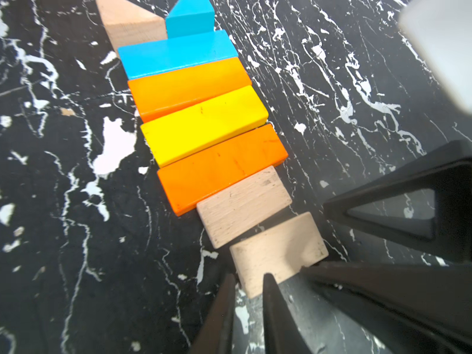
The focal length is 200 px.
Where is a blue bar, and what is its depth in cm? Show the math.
Position in the image: (151, 58)
Opposite edges: (122, 64), (230, 41)
Span in pixels = √((230 - 122)² + (64 - 41)²) = 110 px
Physical span ≈ 8.7 cm
Depth = focal length × physical span / span in pixels = 200 × 8.7 / 110 = 15.8 cm
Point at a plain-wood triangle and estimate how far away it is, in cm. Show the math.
Position in the image: (133, 26)
Opposite edges: (105, 27), (152, 12)
Span in pixels = √((152 - 105)² + (27 - 12)²) = 49 px
Physical span ≈ 3.4 cm
Depth = focal length × physical span / span in pixels = 200 × 3.4 / 49 = 13.9 cm
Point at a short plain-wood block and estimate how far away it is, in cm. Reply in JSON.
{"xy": [286, 247], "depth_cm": 12.8}
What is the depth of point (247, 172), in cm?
13.9
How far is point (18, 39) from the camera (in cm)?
14.8
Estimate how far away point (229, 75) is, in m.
0.162
